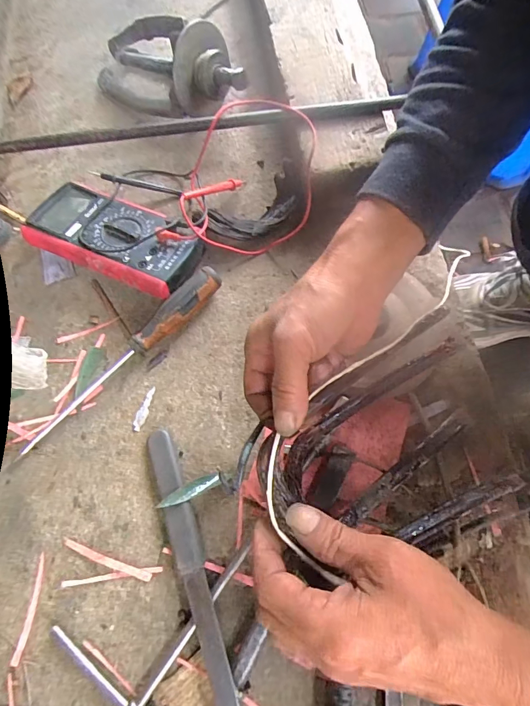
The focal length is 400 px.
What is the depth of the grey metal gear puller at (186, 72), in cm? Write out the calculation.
Endpoints: (98, 78), (247, 78)
True size ≈ 18.3 cm
Apparent size = 247 - 98 = 149 px
Distance from the camera = focal length * true size / apparent size = 400 * 18.3 / 149 = 49.1 cm
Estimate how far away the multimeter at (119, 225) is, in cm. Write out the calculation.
Endpoints: (37, 207), (194, 272)
True size ≈ 18.2 cm
Apparent size = sqrt((194 - 37)^2 + (272 - 207)^2) = 170 px
Distance from the camera = focal length * true size / apparent size = 400 * 18.2 / 170 = 42.8 cm
